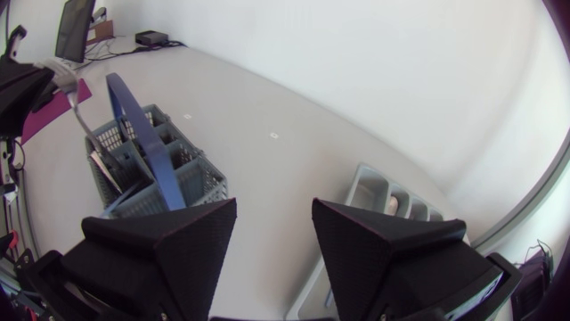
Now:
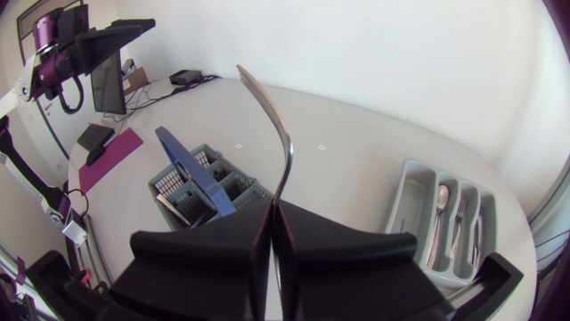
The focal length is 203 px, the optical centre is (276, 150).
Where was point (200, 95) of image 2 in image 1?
[160, 59]
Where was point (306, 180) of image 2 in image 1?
[253, 165]
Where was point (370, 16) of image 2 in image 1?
[356, 20]
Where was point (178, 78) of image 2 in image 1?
[143, 38]
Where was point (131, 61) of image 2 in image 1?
[104, 9]
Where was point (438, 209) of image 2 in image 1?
hidden
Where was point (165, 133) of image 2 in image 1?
[117, 80]
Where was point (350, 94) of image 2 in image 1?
[312, 90]
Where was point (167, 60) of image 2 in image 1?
[139, 17]
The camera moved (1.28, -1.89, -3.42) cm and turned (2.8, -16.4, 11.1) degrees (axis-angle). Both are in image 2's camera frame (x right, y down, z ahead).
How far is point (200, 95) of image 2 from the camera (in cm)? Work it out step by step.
Match in image 1: (160, 59)
Lens distortion: too large to triangulate
Estimated depth ≈ 91.6 cm
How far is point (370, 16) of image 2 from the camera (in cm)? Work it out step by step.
Match in image 1: (356, 20)
Lens distortion: too large to triangulate
Estimated depth ≈ 46.6 cm
